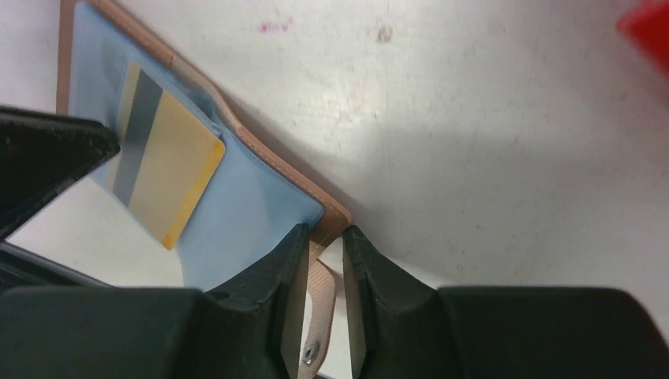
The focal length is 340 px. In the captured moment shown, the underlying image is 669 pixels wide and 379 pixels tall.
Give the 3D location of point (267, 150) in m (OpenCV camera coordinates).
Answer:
(-0.027, -0.016, 0.141)

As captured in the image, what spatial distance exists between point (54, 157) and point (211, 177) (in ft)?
0.208

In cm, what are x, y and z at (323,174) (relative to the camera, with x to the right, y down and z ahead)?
(-0.3, -0.6, 14.2)

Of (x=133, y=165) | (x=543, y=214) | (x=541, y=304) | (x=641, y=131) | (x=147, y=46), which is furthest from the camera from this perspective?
(x=133, y=165)

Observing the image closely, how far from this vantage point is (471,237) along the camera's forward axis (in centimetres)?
12.9

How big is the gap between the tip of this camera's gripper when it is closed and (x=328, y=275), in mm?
26

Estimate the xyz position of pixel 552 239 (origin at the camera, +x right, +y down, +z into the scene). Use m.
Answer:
(0.076, 0.017, 0.117)

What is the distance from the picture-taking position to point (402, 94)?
115mm

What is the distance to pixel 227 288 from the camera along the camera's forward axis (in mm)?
77

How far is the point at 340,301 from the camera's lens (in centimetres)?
17.3

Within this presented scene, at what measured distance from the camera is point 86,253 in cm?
26.7

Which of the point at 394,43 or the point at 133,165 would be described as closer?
the point at 394,43

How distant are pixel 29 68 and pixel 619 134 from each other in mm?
271

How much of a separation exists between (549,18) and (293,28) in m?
0.078

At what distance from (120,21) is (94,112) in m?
0.048

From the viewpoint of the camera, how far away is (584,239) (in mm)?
113

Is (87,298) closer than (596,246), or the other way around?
(87,298)

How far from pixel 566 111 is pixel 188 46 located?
138 mm

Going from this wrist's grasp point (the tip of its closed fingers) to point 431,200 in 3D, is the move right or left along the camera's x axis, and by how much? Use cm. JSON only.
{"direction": "right", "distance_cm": 4.0}

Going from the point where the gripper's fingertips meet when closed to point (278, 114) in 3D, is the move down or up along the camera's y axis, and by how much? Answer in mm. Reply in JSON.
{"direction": "up", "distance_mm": 48}

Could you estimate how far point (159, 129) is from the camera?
0.151 m

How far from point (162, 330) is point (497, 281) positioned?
0.132m

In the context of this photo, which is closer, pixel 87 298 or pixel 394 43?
pixel 87 298

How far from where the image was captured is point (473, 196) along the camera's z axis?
121 mm

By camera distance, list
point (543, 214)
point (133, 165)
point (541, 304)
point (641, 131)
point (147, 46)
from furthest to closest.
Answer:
point (133, 165), point (147, 46), point (543, 214), point (641, 131), point (541, 304)

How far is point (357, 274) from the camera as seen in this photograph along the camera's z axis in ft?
0.291

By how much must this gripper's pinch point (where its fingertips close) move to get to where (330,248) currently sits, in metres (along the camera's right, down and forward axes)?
(0.002, 0.009, 0.006)
